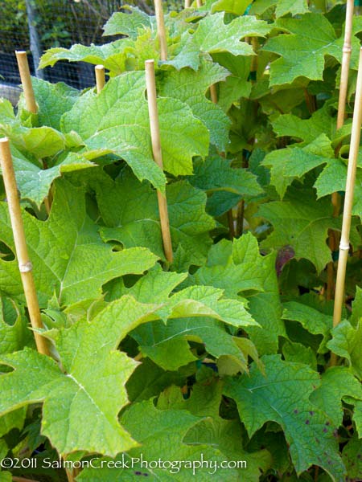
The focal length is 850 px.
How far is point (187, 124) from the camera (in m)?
1.163
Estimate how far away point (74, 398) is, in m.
0.920
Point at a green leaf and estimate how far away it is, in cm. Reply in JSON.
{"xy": [163, 443], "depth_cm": 103.0}
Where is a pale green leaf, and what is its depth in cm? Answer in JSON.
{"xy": [133, 128], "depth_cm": 113.4}
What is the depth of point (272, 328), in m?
1.237
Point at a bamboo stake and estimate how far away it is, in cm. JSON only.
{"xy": [158, 155], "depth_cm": 114.5}
